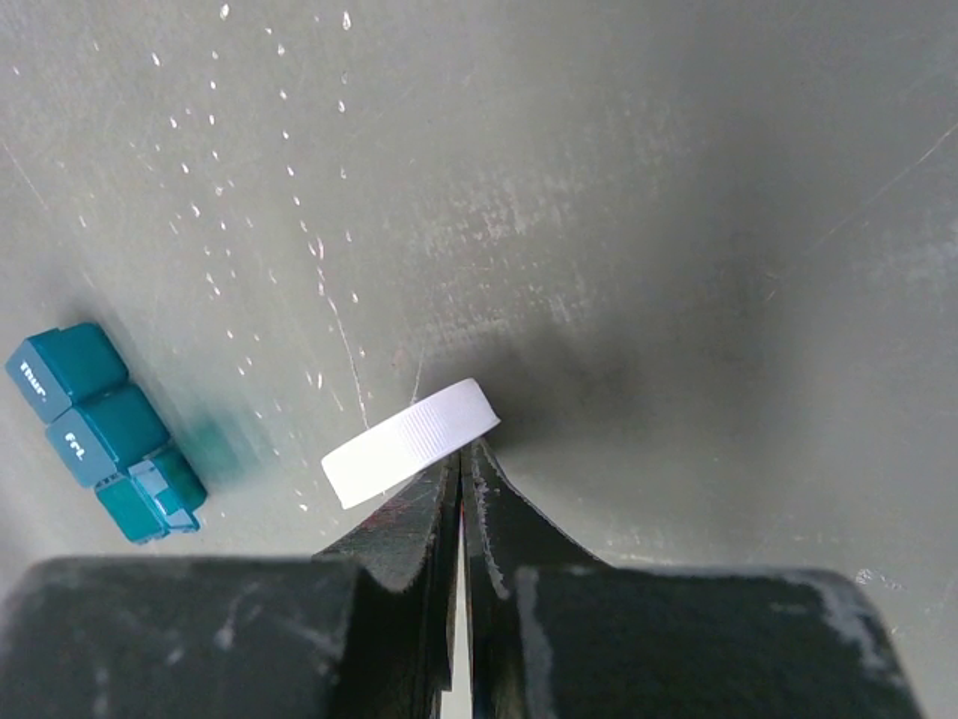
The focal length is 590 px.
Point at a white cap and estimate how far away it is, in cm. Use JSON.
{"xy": [407, 442], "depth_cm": 11.6}
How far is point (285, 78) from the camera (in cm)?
13.4
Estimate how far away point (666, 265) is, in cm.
10.8
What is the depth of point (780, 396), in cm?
10.8
